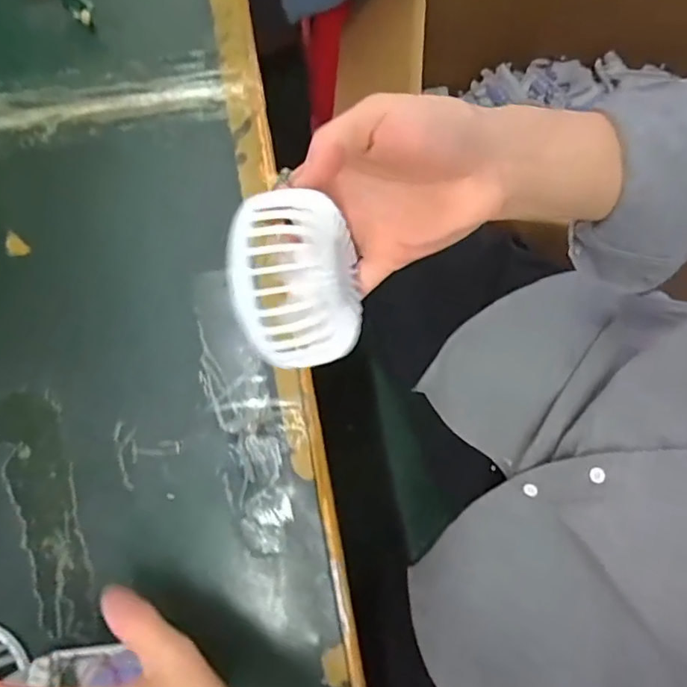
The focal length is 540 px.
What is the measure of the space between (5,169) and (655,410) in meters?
0.51

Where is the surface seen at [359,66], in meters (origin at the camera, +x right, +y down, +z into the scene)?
(0.026, -0.446, 0.864)

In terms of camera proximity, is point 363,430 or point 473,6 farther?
point 363,430

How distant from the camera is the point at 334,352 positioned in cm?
27.5

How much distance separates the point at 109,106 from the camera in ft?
1.39

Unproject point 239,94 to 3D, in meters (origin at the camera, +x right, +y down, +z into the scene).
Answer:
(-0.083, -0.199, 0.428)

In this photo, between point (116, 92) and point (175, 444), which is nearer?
point (175, 444)

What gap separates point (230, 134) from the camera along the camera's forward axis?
41.8 cm

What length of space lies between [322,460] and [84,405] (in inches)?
6.72

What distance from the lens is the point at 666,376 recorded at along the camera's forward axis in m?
0.38

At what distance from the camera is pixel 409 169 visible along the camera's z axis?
0.27 m

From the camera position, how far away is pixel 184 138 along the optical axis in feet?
1.38

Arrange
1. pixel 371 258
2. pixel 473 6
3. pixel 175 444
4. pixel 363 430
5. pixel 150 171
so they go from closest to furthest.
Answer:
pixel 371 258 < pixel 175 444 < pixel 150 171 < pixel 473 6 < pixel 363 430

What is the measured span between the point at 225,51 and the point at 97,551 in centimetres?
39.0

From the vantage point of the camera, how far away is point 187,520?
1.195 ft

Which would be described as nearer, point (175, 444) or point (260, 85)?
point (175, 444)

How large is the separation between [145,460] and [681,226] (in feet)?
1.20

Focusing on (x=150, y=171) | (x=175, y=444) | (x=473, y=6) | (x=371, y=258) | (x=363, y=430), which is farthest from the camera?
(x=363, y=430)

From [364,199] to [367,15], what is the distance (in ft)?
2.11

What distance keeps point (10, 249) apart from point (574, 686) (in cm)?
52.4

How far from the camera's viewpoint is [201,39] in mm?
576

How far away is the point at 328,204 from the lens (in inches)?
10.62

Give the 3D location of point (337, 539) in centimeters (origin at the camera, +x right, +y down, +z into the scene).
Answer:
(-0.4, 13.1, 36.7)
